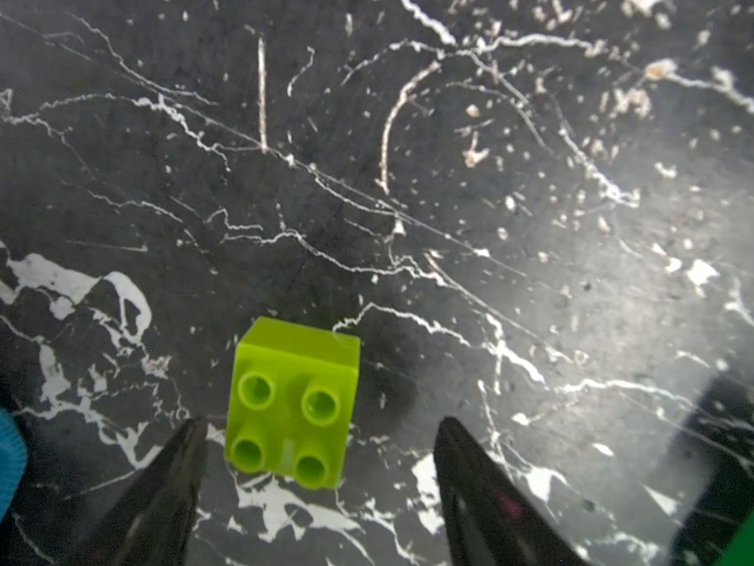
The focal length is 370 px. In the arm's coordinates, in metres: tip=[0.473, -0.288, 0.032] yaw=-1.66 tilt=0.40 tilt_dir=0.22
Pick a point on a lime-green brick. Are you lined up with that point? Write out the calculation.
Lime-green brick: at (292, 405)
Where the gripper would land: (324, 441)
Offset right in the picture ≈ -0.007 m
Offset up in the picture ≈ 0.011 m
Picture right, in the arm's axes = (cos(yaw), sin(yaw)) = (cos(-1.66), sin(-1.66)) = (-0.089, -0.996)
Picture up, in the arm's axes = (-sin(yaw), cos(yaw)) = (0.996, -0.089)
Move = offset right × picture right + offset up × picture up = -0.007 × (-0.089, -0.996) + 0.011 × (0.996, -0.089) = (0.012, 0.006) m
Goal = tip + move = (0.473, -0.288) + (0.012, 0.006) = (0.485, -0.282) m
Distance to move = √(0.012² + 0.006²) = 0.013 m
Lined up (within 0.02 m)? 0.013 < 0.02, so yes
